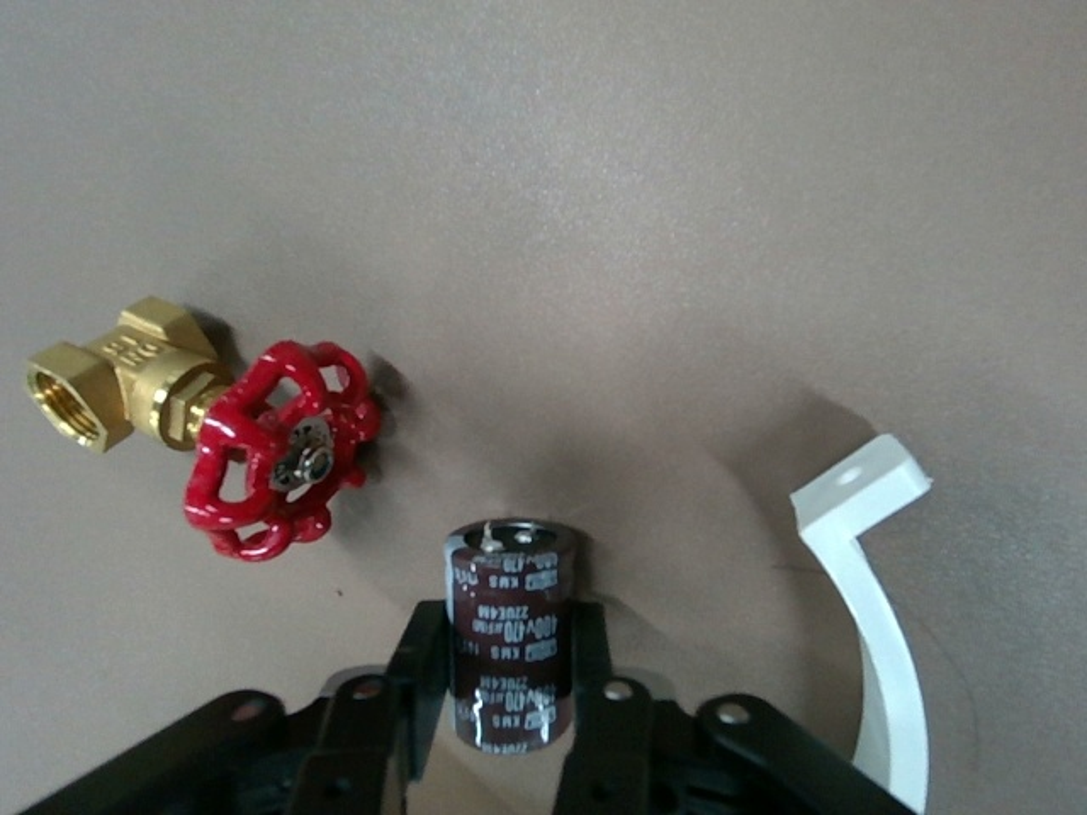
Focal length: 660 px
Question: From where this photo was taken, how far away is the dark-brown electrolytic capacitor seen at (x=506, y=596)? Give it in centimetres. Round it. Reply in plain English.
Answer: The distance from the camera to the dark-brown electrolytic capacitor seen at (x=506, y=596) is 14 cm.

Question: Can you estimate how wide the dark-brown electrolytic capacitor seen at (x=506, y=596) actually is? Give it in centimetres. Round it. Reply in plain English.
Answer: Measured across, the dark-brown electrolytic capacitor seen at (x=506, y=596) comes to 3 cm.

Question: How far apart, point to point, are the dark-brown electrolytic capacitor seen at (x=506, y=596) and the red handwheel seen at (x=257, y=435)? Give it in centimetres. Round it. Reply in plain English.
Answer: From the dark-brown electrolytic capacitor seen at (x=506, y=596) to the red handwheel seen at (x=257, y=435) it is 6 cm.

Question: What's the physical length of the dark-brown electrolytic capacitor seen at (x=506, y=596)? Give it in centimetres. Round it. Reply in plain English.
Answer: The true length of the dark-brown electrolytic capacitor seen at (x=506, y=596), not its pixel size, is 5 cm.

